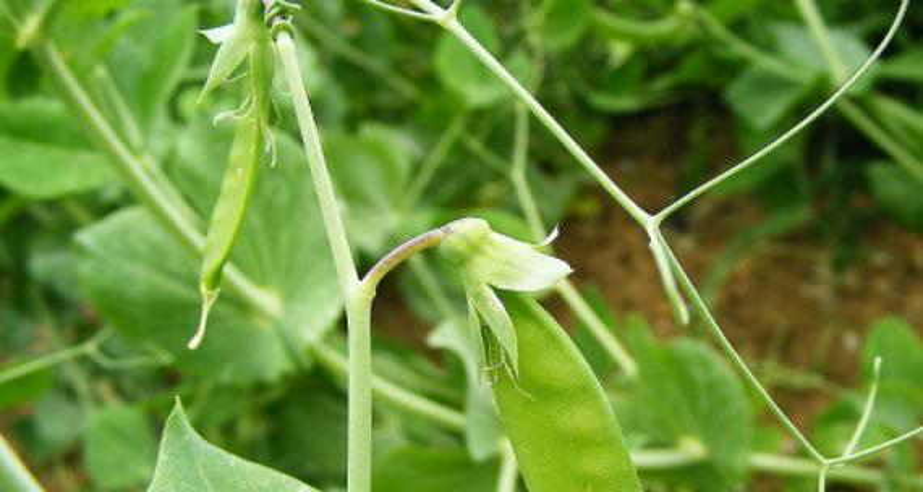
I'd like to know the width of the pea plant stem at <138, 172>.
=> The physical width of the pea plant stem at <138, 172> comes out to 0.5cm.
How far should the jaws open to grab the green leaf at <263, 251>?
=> The green leaf at <263, 251> is approximately 4.6cm in width.
